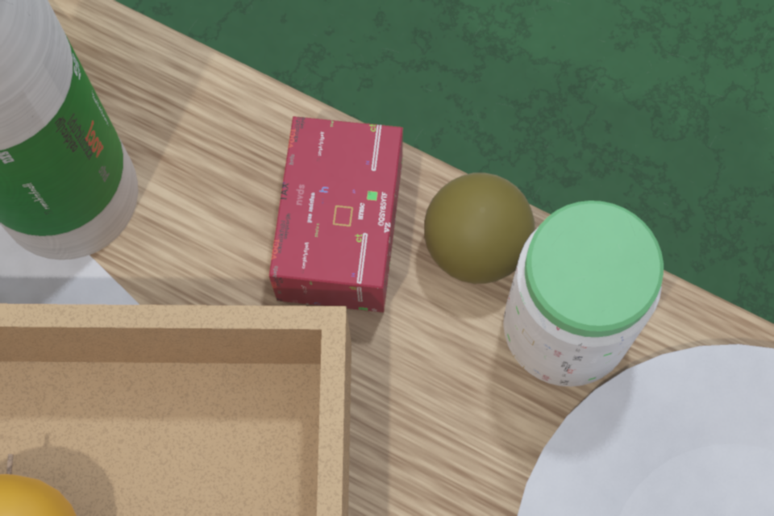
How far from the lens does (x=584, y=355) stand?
1.999ft

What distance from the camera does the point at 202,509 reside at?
0.660 metres

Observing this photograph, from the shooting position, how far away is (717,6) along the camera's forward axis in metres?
1.606

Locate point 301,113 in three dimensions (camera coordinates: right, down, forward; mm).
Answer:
(-47, -79, 728)

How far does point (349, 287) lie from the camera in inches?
25.76

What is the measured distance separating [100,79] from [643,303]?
0.335m

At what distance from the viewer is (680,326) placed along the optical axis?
2.262 ft

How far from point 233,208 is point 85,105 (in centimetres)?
13.5

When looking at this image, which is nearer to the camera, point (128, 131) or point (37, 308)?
point (37, 308)

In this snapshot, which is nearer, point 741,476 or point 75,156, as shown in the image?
point 75,156

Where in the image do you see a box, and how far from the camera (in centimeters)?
[337,214], 66.0 centimeters

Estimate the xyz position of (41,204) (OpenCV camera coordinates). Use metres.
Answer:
(-0.163, -0.025, 0.624)

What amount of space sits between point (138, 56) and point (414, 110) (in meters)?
0.849

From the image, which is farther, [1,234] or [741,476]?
[1,234]

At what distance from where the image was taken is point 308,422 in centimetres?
67.3

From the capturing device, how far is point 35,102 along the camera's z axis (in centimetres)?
54.5

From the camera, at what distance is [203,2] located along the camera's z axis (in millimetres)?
1615

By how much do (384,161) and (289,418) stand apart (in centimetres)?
13.9
